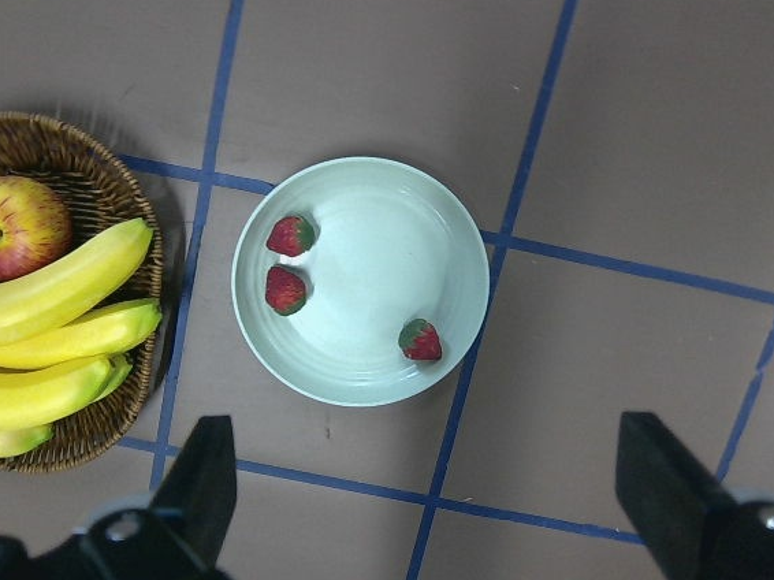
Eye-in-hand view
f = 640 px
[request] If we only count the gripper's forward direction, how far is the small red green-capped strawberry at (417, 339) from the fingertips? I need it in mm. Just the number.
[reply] 326
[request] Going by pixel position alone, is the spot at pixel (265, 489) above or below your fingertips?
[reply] below
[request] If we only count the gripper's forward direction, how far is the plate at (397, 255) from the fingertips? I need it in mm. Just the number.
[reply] 352
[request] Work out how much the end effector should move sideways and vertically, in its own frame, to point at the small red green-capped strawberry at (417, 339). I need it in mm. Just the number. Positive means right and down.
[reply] (11, 82)
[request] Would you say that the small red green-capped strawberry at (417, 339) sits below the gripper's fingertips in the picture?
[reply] no
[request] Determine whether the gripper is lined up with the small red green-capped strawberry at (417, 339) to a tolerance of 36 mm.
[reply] no
